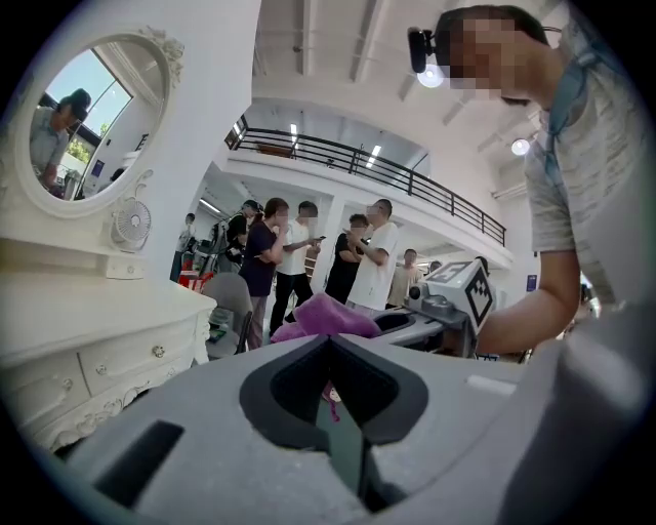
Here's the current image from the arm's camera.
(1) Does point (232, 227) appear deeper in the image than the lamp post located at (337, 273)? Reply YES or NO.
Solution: There isn't a lamp post in this view.
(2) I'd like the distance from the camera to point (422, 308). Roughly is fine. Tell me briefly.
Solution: Depth: 7 inches.
